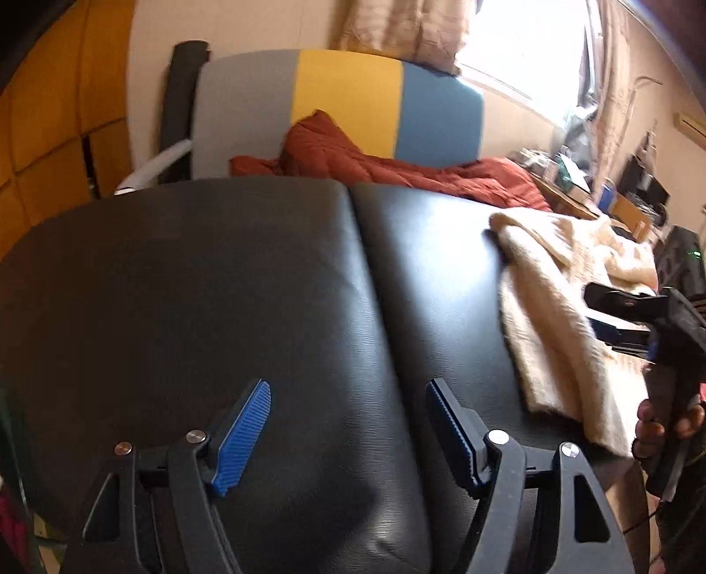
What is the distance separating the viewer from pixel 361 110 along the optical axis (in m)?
0.757

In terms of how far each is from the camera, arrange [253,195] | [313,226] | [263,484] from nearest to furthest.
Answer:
[263,484]
[313,226]
[253,195]

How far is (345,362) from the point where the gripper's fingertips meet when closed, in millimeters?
66

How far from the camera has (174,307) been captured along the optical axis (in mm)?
208

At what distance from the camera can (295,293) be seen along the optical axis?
239mm

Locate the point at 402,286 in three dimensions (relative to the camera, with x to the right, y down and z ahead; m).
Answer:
(0.054, -0.020, 0.265)

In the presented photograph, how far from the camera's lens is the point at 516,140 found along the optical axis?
106.1cm

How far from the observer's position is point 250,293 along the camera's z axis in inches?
9.11

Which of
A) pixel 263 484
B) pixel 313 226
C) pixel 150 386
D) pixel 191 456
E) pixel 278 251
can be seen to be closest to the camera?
pixel 191 456

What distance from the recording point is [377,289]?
261mm

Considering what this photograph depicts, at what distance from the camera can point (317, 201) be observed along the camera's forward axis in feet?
1.234

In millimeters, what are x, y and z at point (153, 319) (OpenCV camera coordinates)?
(-172, 12, 195)

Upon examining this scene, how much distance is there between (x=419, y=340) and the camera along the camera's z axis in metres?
0.219

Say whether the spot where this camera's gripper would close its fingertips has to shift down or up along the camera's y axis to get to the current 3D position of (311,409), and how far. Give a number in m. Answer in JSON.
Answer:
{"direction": "down", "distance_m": 0.033}

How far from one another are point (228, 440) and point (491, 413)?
185 millimetres

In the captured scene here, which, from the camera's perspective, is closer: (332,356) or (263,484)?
(263,484)

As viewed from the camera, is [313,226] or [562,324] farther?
[313,226]

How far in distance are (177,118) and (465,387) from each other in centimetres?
121.4

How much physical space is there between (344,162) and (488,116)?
102.6cm

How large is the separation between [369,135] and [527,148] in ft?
3.382

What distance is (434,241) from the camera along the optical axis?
33.8cm

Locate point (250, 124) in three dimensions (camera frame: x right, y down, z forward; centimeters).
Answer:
(-33.3, -62.8, 73.6)

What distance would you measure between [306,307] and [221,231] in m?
0.165

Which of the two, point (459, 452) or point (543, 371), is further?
point (543, 371)

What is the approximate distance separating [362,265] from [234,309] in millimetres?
140

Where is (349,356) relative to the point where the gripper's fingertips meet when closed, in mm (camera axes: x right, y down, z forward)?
(1, 2, 70)

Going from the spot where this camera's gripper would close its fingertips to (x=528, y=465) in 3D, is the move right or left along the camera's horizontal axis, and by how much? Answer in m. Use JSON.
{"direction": "right", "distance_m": 0.056}
